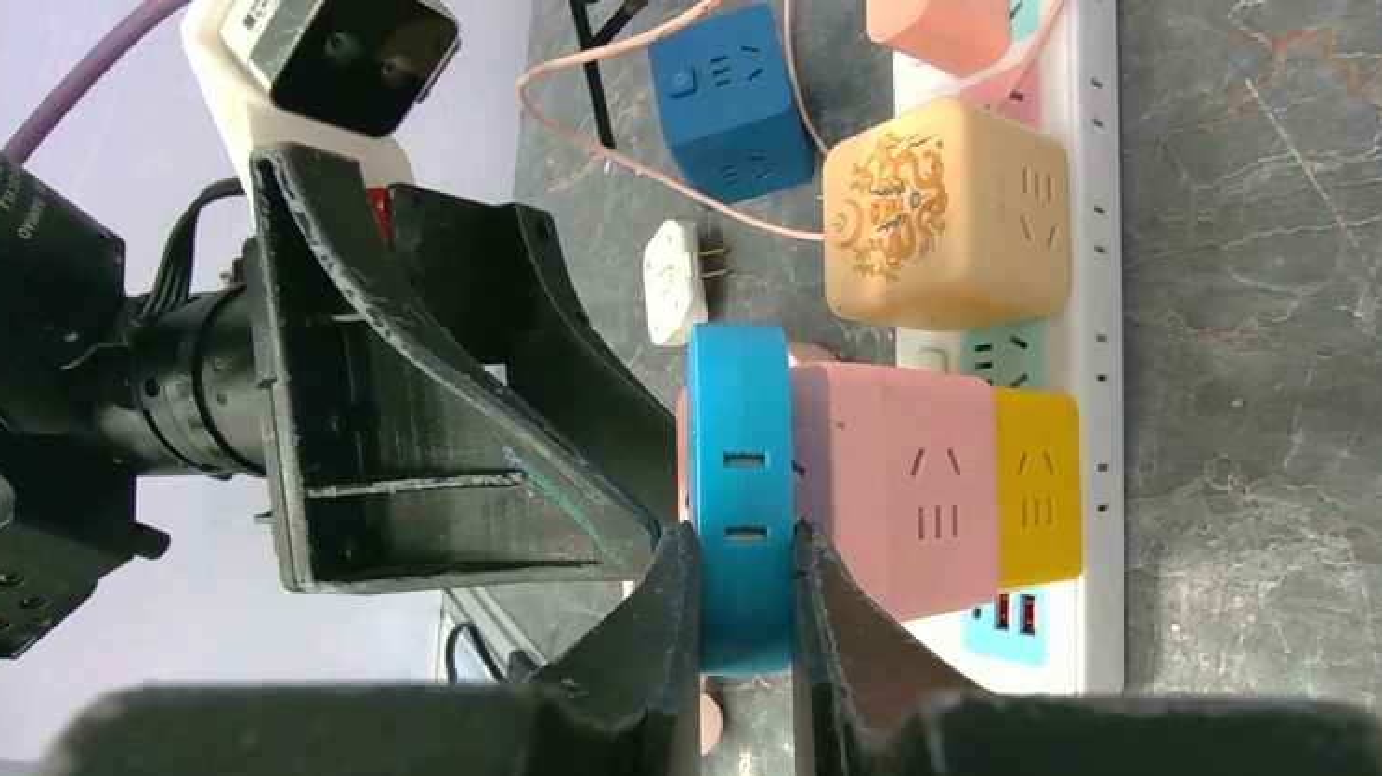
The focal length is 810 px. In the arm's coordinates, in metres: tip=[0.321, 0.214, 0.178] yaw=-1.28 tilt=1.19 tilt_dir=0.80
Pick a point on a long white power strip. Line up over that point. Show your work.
Long white power strip: pixel (1070, 663)
Where the gripper would land: (1175, 519)
Offset right in the image: about -0.022 m
Offset up in the image: about -0.047 m
Image right, in the arm's axes = (cos(yaw), sin(yaw)) = (cos(-1.28), sin(-1.28)) = (0.287, -0.958)
Image up, in the arm's axes = (-sin(yaw), cos(yaw)) = (0.958, 0.287)
Move = offset right * image right + offset up * image up = -0.022 * (0.287, -0.958) + (-0.047) * (0.958, 0.287) = (-0.051, 0.008) m
New position = tip + move = (0.321, 0.214) + (-0.051, 0.008) = (0.270, 0.222) m
Distance to move = sqrt((-0.051)^2 + 0.008^2) = 0.052 m
Lined up to begin with (within 0.02 m)? 0.052 >= 0.02, so no
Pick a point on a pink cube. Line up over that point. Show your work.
Pink cube: pixel (896, 426)
Where the gripper would land: (1175, 519)
Offset right in the image: about -0.009 m
Offset up in the image: about 0.023 m
Image right, in the arm's axes = (cos(yaw), sin(yaw)) = (cos(-1.28), sin(-1.28)) = (0.287, -0.958)
Image up, in the arm's axes = (-sin(yaw), cos(yaw)) = (0.958, 0.287)
Move = offset right * image right + offset up * image up = -0.009 * (0.287, -0.958) + 0.023 * (0.958, 0.287) = (0.019, 0.015) m
New position = tip + move = (0.321, 0.214) + (0.019, 0.015) = (0.340, 0.229) m
Distance to move = sqrt(0.019^2 + 0.015^2) = 0.024 m
Lined up to begin with (within 0.02 m)? 0.024 >= 0.02, so no
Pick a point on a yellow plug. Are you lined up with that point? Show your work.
Yellow plug: pixel (1037, 416)
Where the gripper would land: (1175, 519)
Offset right in the image: about -0.016 m
Offset up in the image: about 0.031 m
Image right, in the arm's axes = (cos(yaw), sin(yaw)) = (cos(-1.28), sin(-1.28)) = (0.287, -0.958)
Image up, in the arm's axes = (-sin(yaw), cos(yaw)) = (0.958, 0.287)
Move = offset right * image right + offset up * image up = -0.016 * (0.287, -0.958) + 0.031 * (0.958, 0.287) = (0.025, 0.024) m
New position = tip + move = (0.321, 0.214) + (0.025, 0.024) = (0.346, 0.238) m
Distance to move = sqrt(0.025^2 + 0.024^2) = 0.035 m
Lined up (within 0.02 m)? 0.035 >= 0.02, so no
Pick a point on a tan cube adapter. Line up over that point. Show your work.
Tan cube adapter: pixel (944, 184)
Where the gripper would land: (1175, 519)
Offset right in the image: about -0.019 m
Offset up in the image: about 0.092 m
Image right, in the arm's axes = (cos(yaw), sin(yaw)) = (cos(-1.28), sin(-1.28)) = (0.287, -0.958)
Image up, in the arm's axes = (-sin(yaw), cos(yaw)) = (0.958, 0.287)
Move = offset right * image right + offset up * image up = -0.019 * (0.287, -0.958) + 0.092 * (0.958, 0.287) = (0.083, 0.045) m
New position = tip + move = (0.321, 0.214) + (0.083, 0.045) = (0.404, 0.259) m
Distance to move = sqrt(0.083^2 + 0.045^2) = 0.094 m
Lined up to begin with (within 0.02 m)? 0.094 >= 0.02, so no
